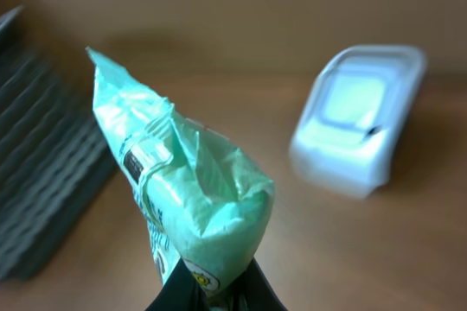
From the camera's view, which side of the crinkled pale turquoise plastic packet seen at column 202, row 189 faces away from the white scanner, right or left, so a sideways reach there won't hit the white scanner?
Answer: left
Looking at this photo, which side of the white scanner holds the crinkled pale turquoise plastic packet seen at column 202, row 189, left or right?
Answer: left
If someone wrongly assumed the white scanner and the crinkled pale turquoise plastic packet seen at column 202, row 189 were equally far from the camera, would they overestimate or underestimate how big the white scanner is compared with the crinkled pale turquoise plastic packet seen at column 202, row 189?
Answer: underestimate
